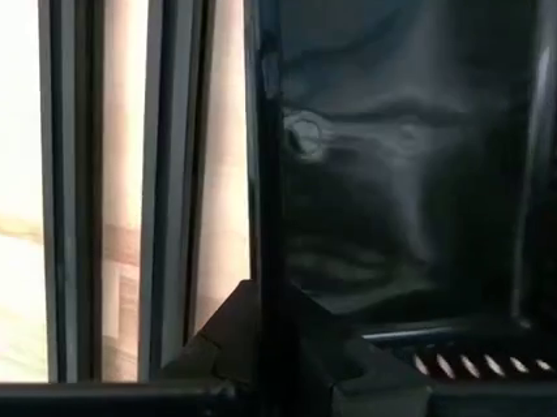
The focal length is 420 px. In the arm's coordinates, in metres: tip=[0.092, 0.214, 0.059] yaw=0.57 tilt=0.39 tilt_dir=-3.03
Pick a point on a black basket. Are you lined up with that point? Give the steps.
Black basket: pixel (468, 252)
Spot straight below the gripper: (303, 248)
Gap right in the picture: about 0.061 m
Gap up in the picture: about -0.002 m
Picture right, in the arm's axes = (cos(yaw), sin(yaw)) = (cos(0.57), sin(0.57)) = (0.842, 0.540)
Picture up, in the arm's axes = (-sin(yaw), cos(yaw)) = (-0.540, 0.842)
Move = gap right * picture right + gap up * picture up = 0.061 * (0.842, 0.540) + (-0.002) * (-0.540, 0.842) = (0.052, 0.031) m
Target = tip + move = (0.092, 0.214) + (0.052, 0.031) = (0.144, 0.245) m
Length of the move = sqrt(0.052^2 + 0.031^2) = 0.061 m
Lined up (within 0.02 m)? 0.061 >= 0.02, so no
